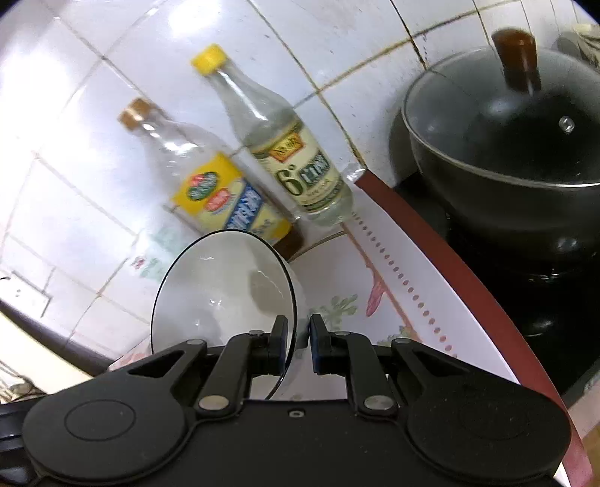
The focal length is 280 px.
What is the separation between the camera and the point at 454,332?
19.0 centimetres

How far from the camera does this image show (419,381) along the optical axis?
6.4 cm

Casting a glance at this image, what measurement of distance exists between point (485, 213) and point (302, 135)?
7.20 inches

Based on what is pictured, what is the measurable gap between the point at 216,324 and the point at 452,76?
341mm

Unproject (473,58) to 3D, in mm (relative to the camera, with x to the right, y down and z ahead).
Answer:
(205, -234, 210)

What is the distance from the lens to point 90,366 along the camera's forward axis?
450 millimetres

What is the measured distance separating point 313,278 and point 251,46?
0.878ft

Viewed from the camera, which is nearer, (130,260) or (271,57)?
(271,57)

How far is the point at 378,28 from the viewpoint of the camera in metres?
0.237

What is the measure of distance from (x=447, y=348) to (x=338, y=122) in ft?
0.908

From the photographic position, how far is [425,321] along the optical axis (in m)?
0.211

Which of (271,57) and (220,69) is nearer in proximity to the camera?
(220,69)

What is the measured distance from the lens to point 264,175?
32.1 centimetres

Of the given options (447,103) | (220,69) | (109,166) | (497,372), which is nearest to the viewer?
(497,372)

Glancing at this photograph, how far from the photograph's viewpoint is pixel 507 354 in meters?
0.153

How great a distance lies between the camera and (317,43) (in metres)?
0.242

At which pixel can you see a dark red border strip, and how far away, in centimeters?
[461,262], 21.4 centimeters

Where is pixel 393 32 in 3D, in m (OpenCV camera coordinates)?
(0.121, -0.280, 0.243)
